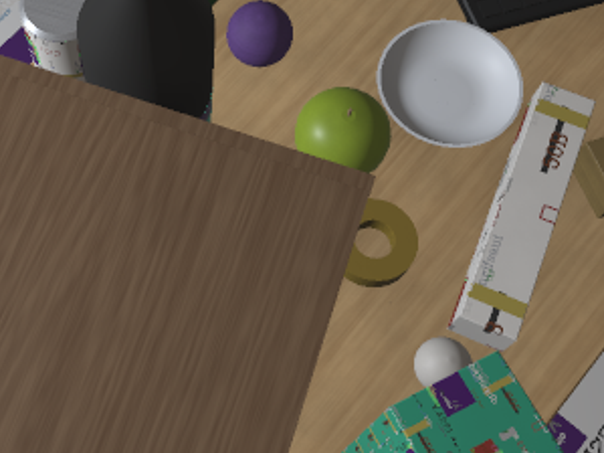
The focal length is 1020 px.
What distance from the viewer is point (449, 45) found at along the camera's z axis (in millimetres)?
903

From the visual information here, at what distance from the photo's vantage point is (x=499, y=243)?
81.3 centimetres

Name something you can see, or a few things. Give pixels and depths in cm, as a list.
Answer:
- box (451,449): 59.6 cm
- ball (439,358): 77.8 cm

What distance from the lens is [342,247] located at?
1.981 ft

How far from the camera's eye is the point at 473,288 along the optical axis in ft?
2.62

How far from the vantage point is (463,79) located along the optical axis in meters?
0.90
